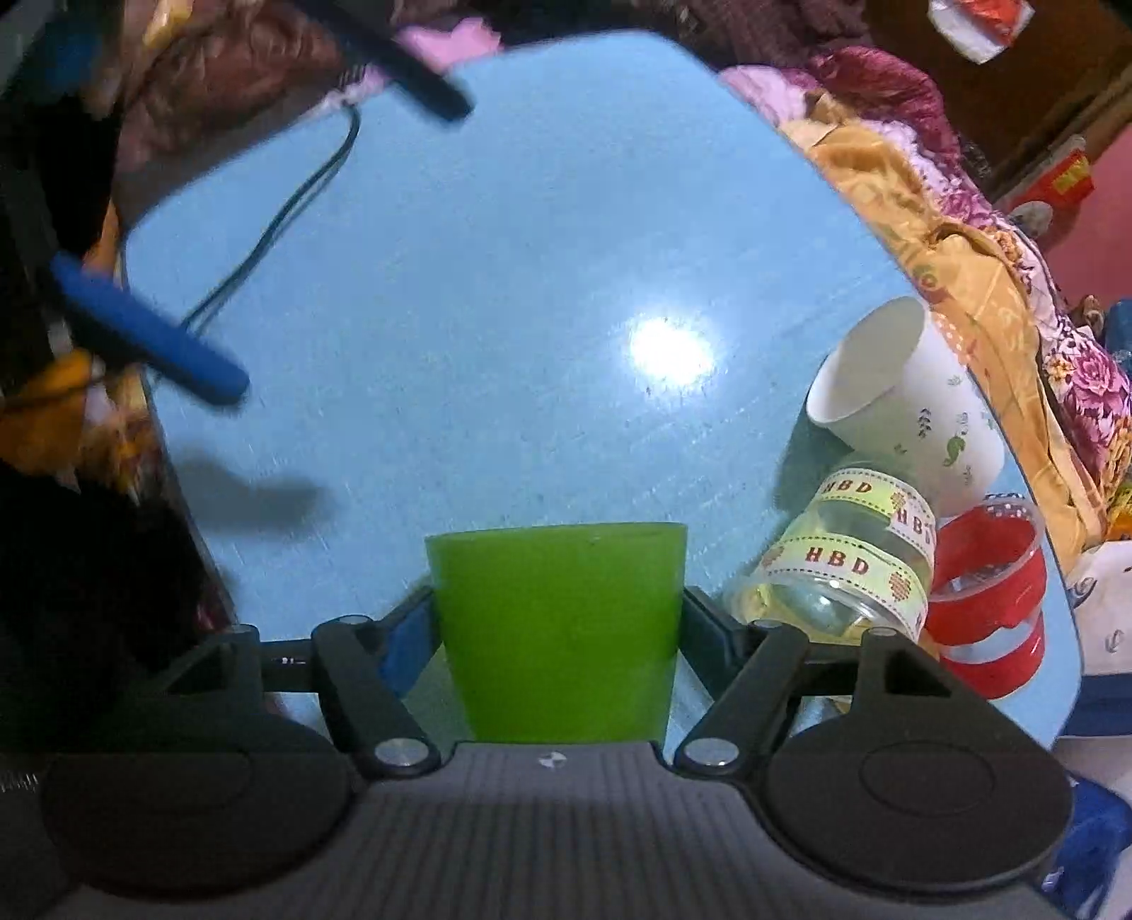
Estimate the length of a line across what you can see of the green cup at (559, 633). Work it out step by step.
Physical span ~ 5.5 cm
Endpoints: (441, 634), (678, 632)
Span in pixels = sqrt((678 - 441)**2 + (634 - 632)**2) = 237 px
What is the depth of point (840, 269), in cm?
23.8
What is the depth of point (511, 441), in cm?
19.3
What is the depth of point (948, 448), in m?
0.160
